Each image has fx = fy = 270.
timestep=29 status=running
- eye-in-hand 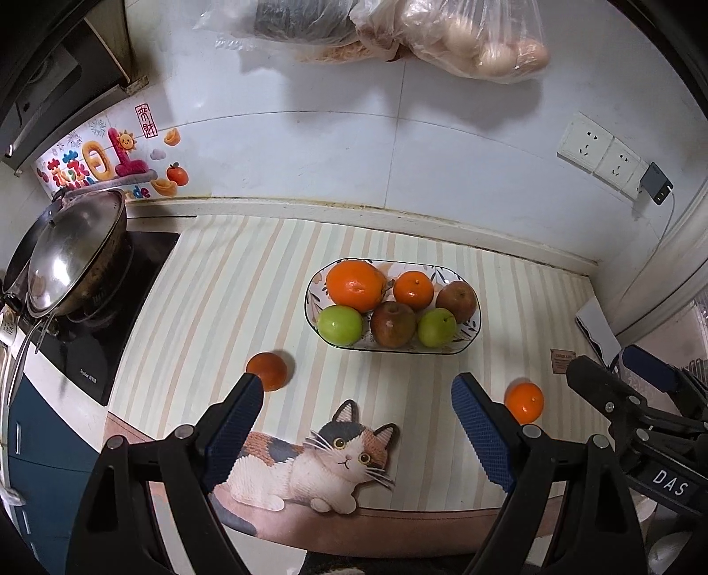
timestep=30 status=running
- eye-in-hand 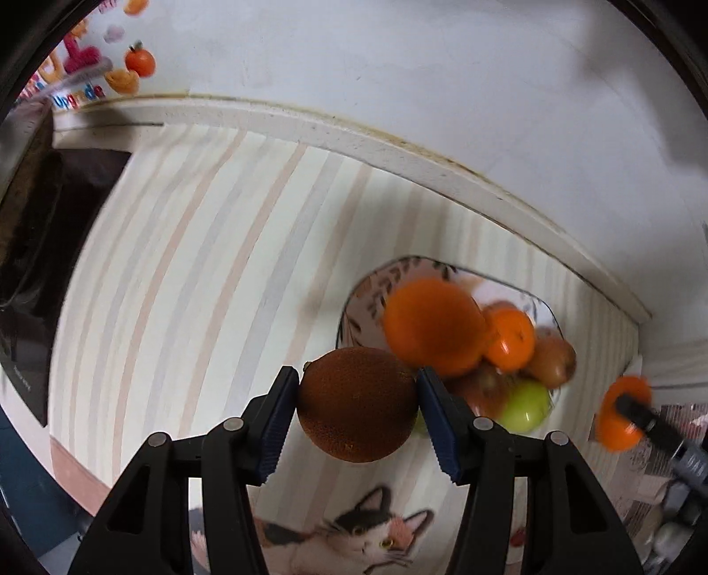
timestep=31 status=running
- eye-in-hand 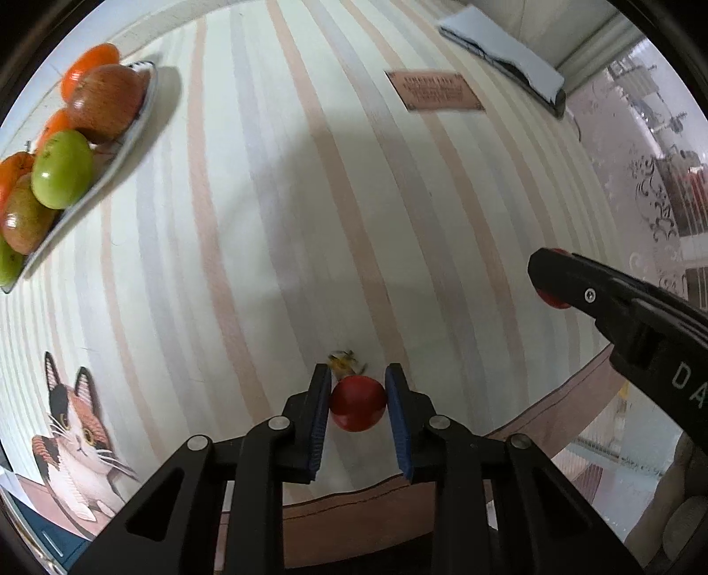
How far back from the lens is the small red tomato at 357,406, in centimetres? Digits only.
10.6

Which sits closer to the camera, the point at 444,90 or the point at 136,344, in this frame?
point at 136,344

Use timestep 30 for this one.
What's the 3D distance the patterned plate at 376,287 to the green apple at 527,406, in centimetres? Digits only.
17.6

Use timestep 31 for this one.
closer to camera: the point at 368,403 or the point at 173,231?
point at 368,403

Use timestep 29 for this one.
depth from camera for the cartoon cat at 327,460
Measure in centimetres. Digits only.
30.9

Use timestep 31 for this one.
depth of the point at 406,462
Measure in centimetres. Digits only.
6.6

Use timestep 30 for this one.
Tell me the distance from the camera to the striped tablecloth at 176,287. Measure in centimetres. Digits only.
21.9

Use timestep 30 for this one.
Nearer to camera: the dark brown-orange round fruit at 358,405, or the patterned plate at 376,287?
dark brown-orange round fruit

